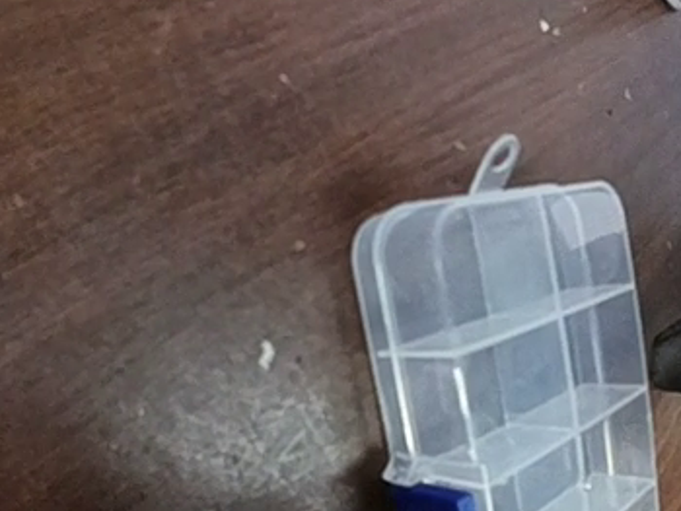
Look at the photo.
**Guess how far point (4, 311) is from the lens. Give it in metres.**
approx. 0.086 m

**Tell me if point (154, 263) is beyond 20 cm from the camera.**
no

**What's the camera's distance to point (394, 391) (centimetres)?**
approx. 11.9 cm

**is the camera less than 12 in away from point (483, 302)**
yes

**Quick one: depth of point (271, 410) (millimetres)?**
approx. 109 mm

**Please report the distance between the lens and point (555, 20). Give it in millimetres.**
approx. 173 mm

